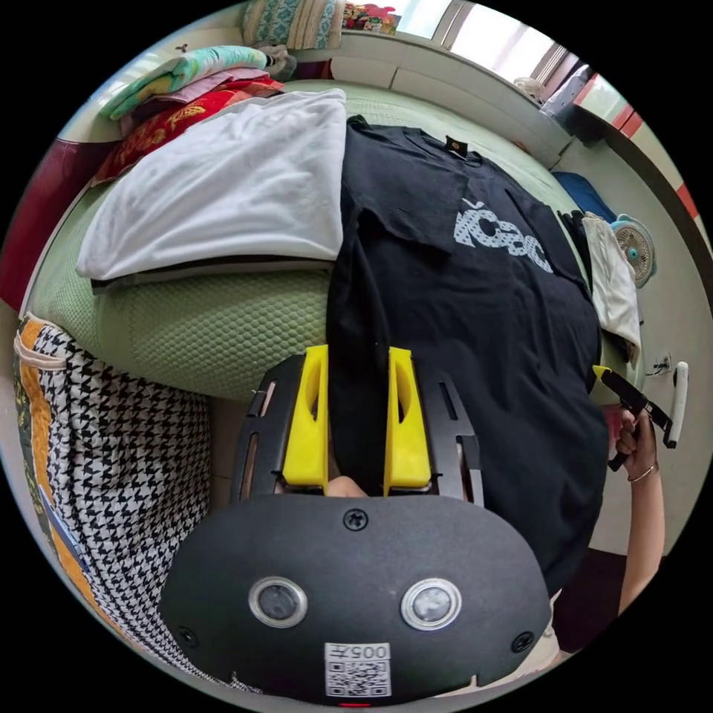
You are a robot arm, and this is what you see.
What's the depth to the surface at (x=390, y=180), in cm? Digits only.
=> 23.9
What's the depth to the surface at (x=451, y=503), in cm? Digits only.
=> 5.0
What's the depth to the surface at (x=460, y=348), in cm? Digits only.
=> 22.2
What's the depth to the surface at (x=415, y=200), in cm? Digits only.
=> 24.3
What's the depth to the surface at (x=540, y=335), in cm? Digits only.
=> 23.0
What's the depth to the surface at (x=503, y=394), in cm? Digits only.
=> 21.6
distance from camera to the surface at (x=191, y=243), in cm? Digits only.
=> 14.3
